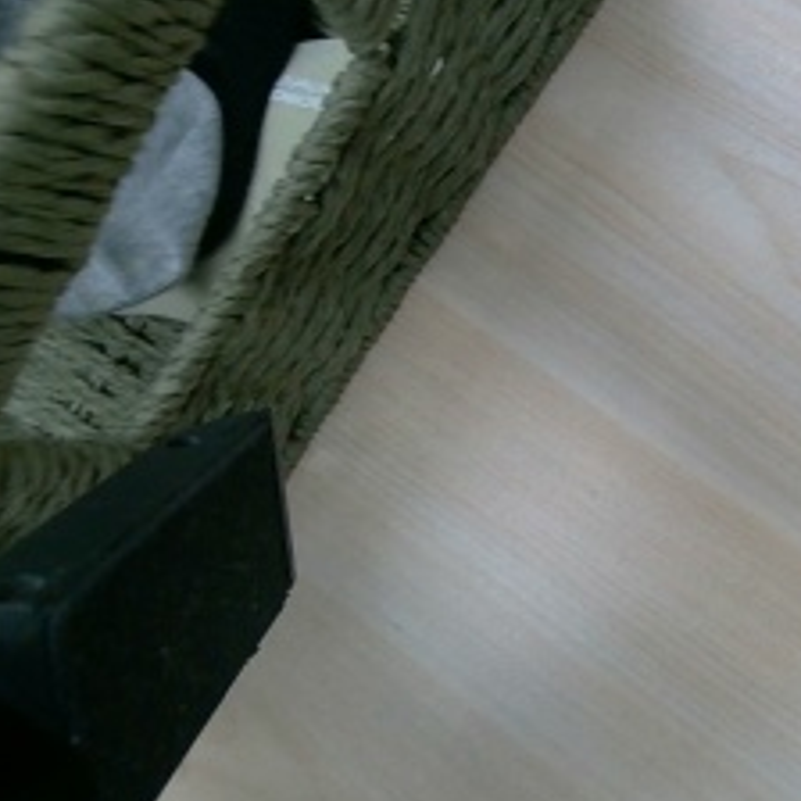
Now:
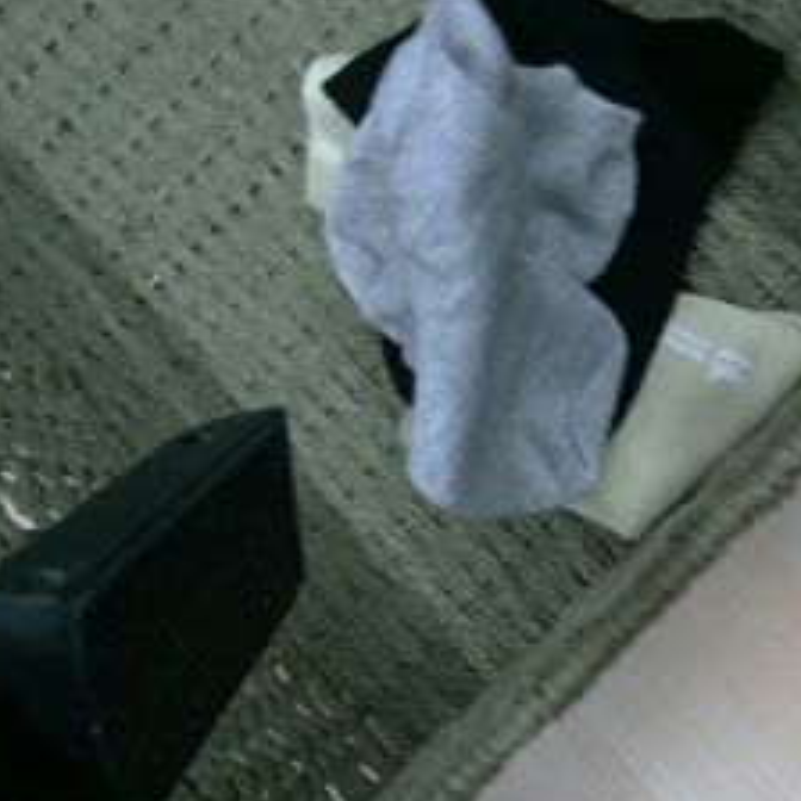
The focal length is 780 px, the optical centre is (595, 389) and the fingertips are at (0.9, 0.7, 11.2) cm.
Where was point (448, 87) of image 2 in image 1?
out of view
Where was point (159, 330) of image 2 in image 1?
out of view
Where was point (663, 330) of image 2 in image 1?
[275, 84]
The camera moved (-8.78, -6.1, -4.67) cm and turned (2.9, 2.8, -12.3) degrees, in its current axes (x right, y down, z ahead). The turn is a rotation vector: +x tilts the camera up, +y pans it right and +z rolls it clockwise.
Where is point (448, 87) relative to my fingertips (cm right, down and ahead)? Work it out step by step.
Match in image 1: out of view, so can't triangulate
Depth by eye ≈ 15.7 cm
Right of the camera = (x - centre x) * depth / focal length = (448 - 595) * 15.7 / 780 = -3.0 cm
Down from the camera = (y - centre y) * depth / focal length = (87 - 389) * 15.7 / 780 = -6.1 cm
From the fingertips = (right, down, depth) - fingertips = (-3.0, -6.1, 15.7) - (0.9, 0.7, 11.2) = (-3.9, -6.8, 4.5) cm
Between the fingers? no
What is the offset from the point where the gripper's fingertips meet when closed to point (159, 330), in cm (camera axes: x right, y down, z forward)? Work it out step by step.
Match in image 1: out of view, so can't triangulate
Depth by eye ≈ 27.2 cm
Right of the camera ≈ -15.4 cm
Down from the camera ≈ -2.0 cm
From the fingertips = (right, down, depth) - fingertips = (-15.4, -2.0, 27.2) - (0.9, 0.7, 11.2) = (-16.3, -2.7, 16.0) cm
Between the fingers? no
